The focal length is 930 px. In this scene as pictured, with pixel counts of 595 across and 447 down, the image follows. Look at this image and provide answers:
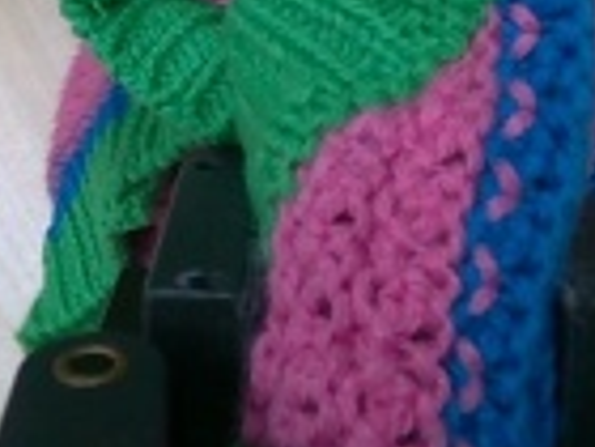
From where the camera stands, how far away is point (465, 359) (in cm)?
7.0

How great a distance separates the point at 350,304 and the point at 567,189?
0.019 m

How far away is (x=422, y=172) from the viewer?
72mm

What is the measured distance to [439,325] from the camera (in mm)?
70

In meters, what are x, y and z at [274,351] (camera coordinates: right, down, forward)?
(-0.002, 0.010, 0.074)

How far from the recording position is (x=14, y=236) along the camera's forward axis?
0.163 metres

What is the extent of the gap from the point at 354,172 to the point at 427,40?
0.040 feet

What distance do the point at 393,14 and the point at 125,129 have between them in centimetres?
4.4

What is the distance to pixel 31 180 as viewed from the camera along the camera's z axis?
165mm

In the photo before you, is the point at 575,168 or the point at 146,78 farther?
the point at 146,78

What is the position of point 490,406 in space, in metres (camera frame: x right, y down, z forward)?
(0.014, 0.013, 0.070)

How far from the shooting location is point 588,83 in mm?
72

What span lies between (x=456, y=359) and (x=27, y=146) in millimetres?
117

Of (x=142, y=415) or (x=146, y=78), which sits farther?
(x=146, y=78)

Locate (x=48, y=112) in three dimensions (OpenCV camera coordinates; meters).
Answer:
(-0.046, -0.020, 0.167)

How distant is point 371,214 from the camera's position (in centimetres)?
7.3

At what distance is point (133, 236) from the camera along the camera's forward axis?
0.362 ft

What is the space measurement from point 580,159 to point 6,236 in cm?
11.7

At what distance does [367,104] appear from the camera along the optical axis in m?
0.076
